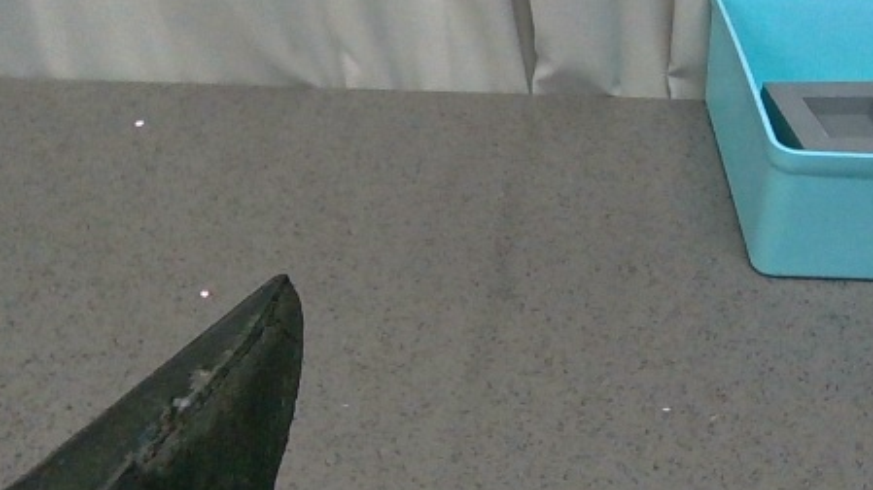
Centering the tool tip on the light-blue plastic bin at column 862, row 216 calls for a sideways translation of 0.177 m to the right.
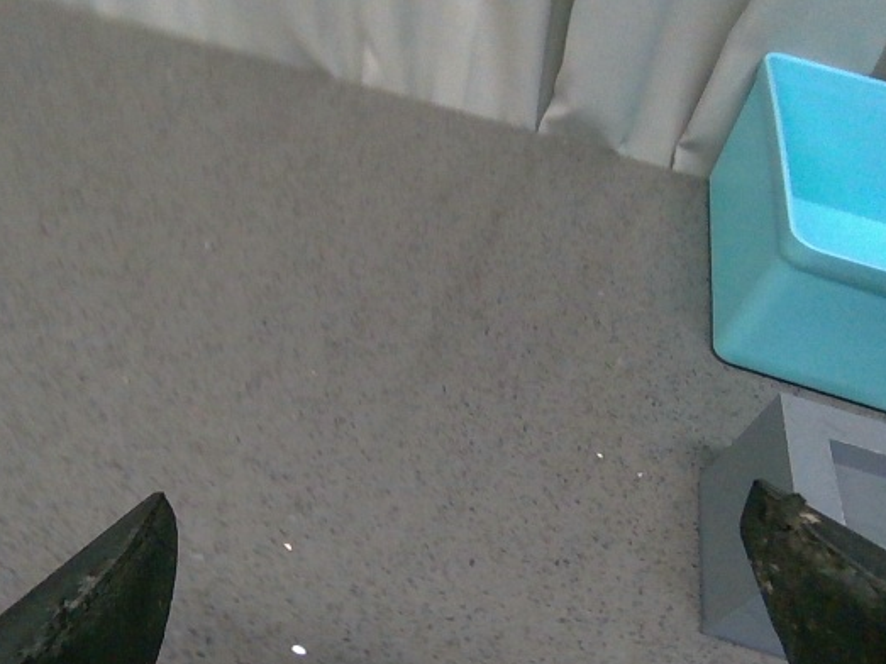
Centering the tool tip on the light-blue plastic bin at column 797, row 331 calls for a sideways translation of 0.232 m to the right.
